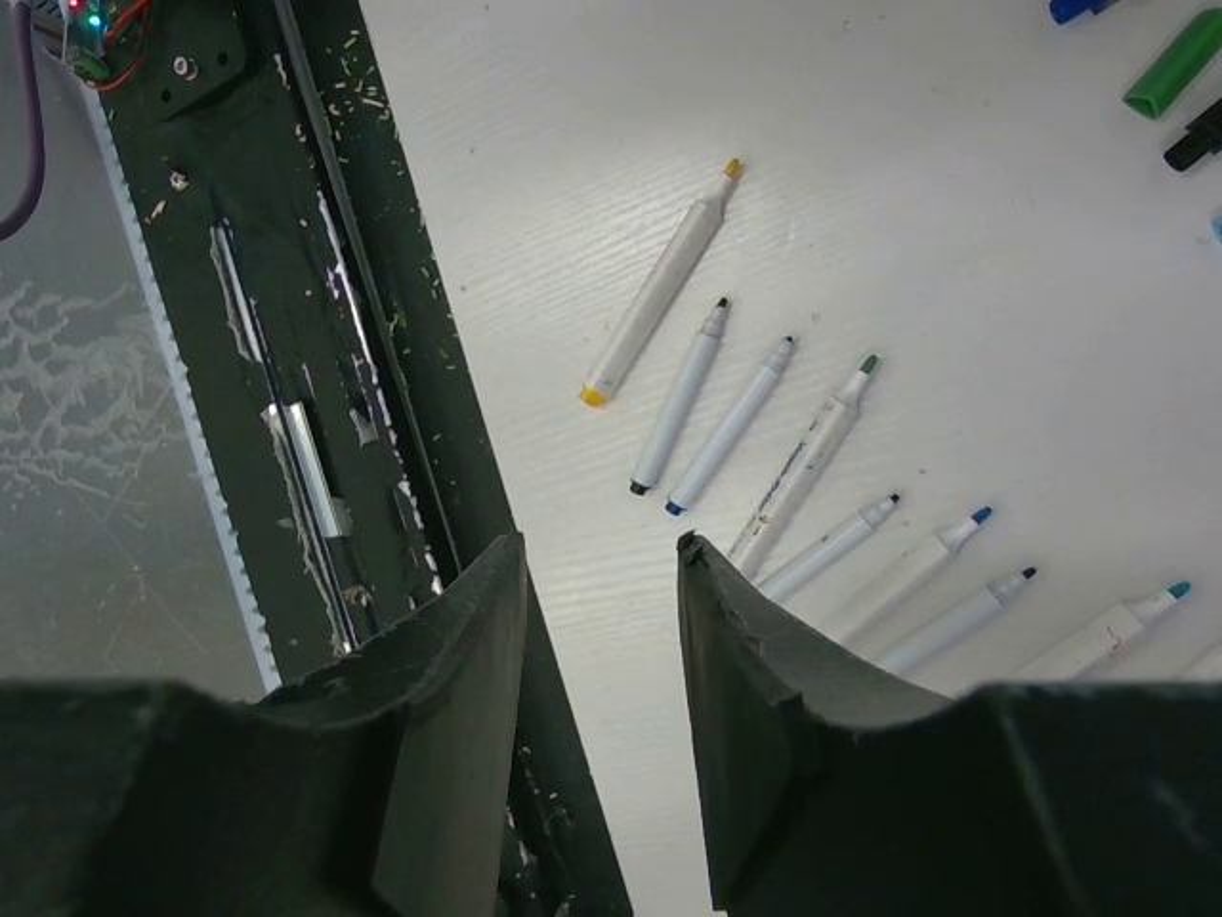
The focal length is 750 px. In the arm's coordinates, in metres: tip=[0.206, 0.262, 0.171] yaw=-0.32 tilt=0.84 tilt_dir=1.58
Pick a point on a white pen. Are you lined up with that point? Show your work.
White pen: at (707, 214)
Where the gripper would land, going straight down: (739, 464)
Error right in the image ≈ -0.013 m
Error up in the image ≈ 0.098 m
Image right, in the arm's axes = (cos(yaw), sin(yaw)) = (cos(-0.32), sin(-0.32)) = (0.949, -0.315)
Image up, in the arm's axes = (-sin(yaw), cos(yaw)) = (0.315, 0.949)
Move = error right × image right + error up × image up = -0.013 × (0.949, -0.315) + 0.098 × (0.315, 0.949) = (0.019, 0.097) m
Goal = tip + move = (0.206, 0.262) + (0.019, 0.097) = (0.225, 0.359) m
Length of the move = √(0.019² + 0.097²) = 0.099 m
Lined up (within 0.02 m)? 0.099 ≥ 0.02, so no
